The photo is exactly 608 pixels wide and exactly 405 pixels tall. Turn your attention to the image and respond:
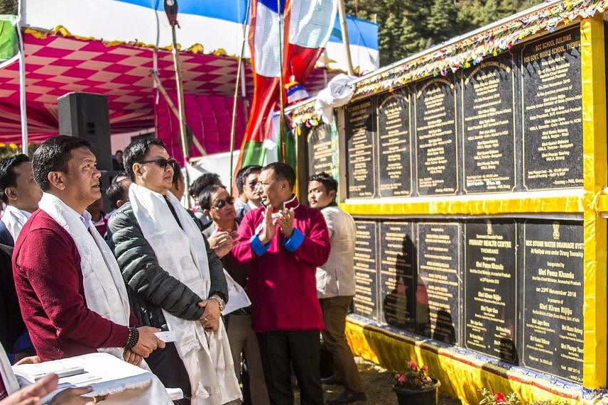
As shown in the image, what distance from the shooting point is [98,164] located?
522 cm

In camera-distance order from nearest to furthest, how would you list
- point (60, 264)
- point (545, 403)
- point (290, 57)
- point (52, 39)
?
point (60, 264) < point (545, 403) < point (290, 57) < point (52, 39)

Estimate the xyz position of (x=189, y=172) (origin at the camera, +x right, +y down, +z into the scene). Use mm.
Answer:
(-1572, -419, 8373)

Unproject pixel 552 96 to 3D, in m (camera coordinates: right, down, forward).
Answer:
(1.59, -0.68, 3.76)

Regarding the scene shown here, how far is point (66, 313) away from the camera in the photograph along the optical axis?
2.36 meters

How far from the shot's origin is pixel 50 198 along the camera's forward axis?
2.56 m

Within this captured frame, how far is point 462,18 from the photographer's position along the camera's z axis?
151 feet

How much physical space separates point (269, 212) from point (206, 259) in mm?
523

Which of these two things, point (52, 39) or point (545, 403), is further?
point (52, 39)

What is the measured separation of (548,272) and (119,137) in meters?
13.6

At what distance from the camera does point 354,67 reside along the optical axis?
10399 millimetres

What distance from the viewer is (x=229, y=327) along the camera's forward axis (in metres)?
4.38

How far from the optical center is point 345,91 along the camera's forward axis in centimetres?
582

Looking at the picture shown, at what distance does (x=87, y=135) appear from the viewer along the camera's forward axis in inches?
198

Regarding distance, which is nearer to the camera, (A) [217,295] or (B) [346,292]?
(A) [217,295]

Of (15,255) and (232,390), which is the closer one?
(15,255)

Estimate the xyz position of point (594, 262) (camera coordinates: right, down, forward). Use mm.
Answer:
(1685, 351, 3378)

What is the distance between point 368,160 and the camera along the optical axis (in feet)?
19.4

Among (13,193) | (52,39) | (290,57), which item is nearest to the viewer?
(13,193)

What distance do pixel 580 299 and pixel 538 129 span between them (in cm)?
114

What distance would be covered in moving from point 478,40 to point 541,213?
1.34 metres

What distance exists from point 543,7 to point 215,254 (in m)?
2.52

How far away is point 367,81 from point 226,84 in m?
6.33
